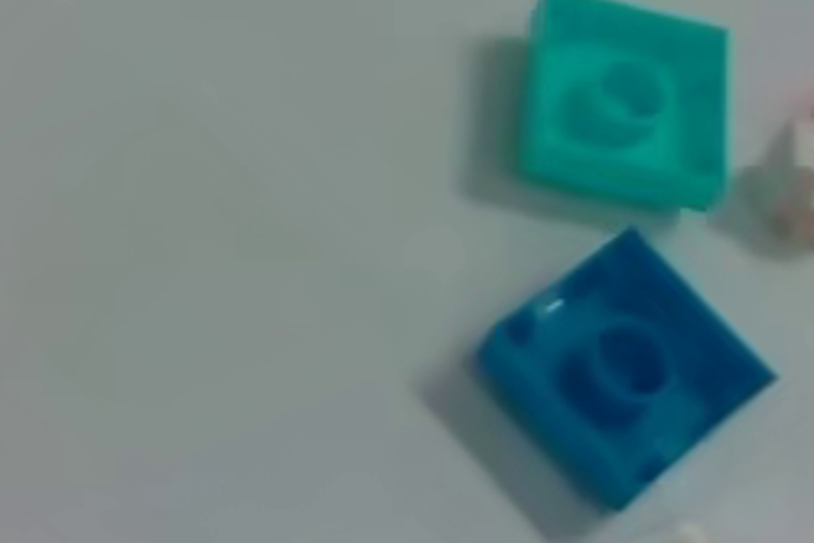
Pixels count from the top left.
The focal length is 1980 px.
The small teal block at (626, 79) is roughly 3.3 cm across.
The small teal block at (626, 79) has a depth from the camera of 32.0 cm.
